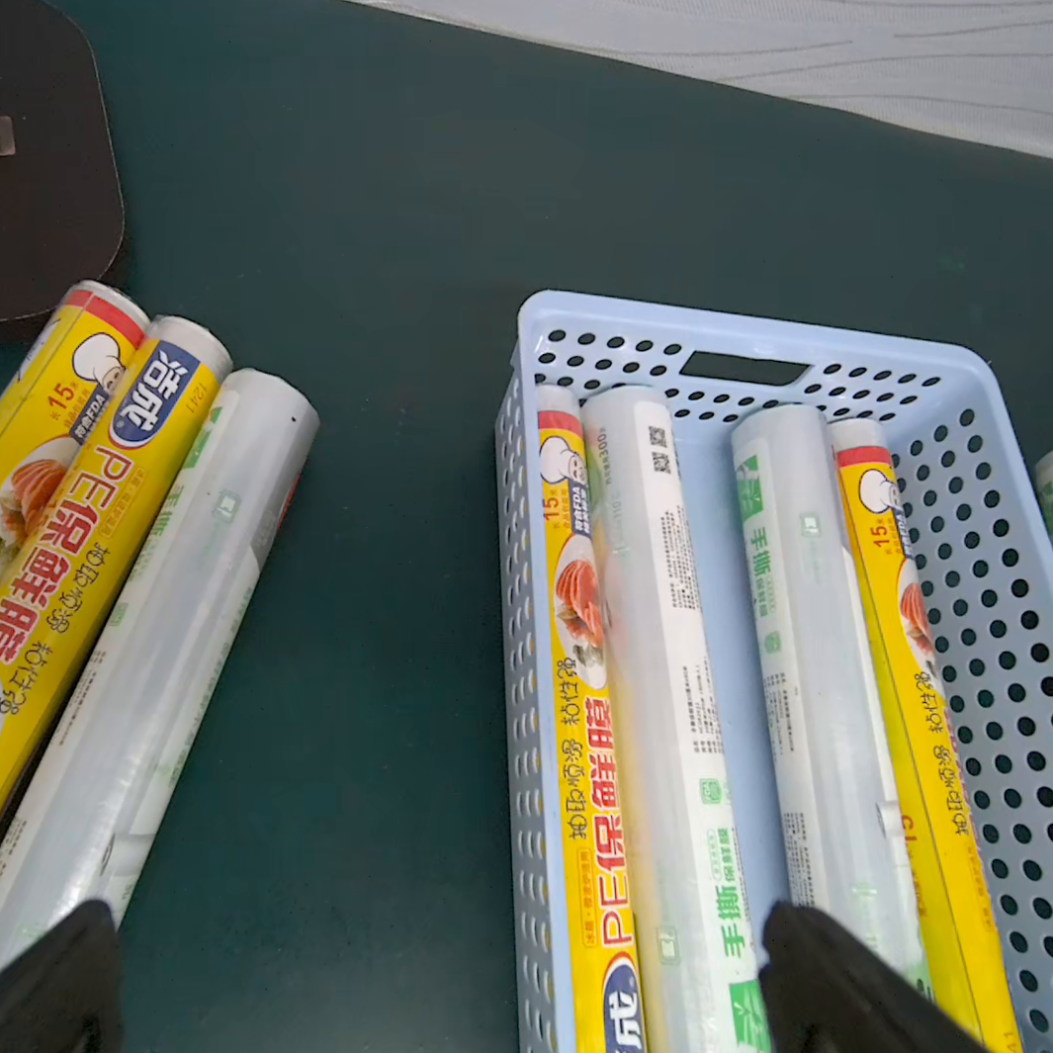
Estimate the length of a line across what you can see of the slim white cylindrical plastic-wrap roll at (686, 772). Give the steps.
Real span ≈ 4.4 cm
Opposite edges: (619, 781), (725, 767)
Span in the image = √((725 - 619)² + (781 - 767)²) = 107 px
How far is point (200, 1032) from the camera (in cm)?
25.8
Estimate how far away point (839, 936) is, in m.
0.09
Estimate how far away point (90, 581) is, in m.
0.27
